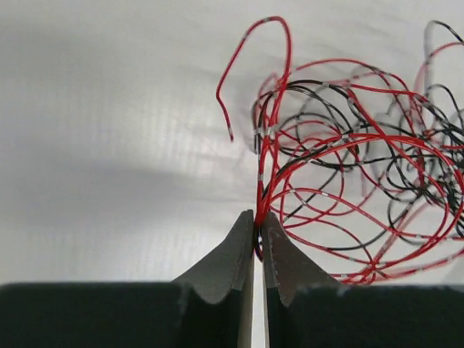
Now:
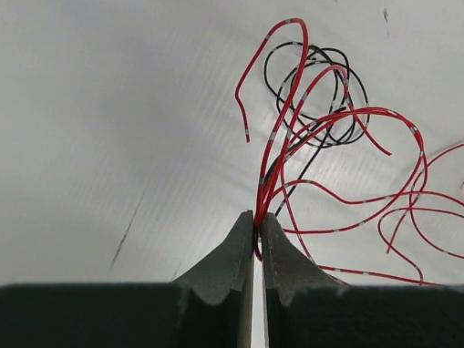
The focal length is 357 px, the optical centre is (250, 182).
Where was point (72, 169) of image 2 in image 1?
out of view
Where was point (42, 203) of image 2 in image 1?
out of view
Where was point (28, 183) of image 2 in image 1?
out of view
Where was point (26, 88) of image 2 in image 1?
out of view
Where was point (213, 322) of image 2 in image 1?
on the gripper
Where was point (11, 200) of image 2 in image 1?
out of view
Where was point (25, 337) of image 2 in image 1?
on the gripper
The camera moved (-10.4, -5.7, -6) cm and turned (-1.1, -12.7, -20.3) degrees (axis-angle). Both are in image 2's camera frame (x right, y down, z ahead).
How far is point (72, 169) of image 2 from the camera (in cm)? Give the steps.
In image 1: out of view, so can't triangulate
Estimated depth: about 22.5 cm
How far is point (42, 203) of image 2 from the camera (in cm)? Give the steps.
In image 1: out of view, so can't triangulate
Estimated depth: about 22.9 cm
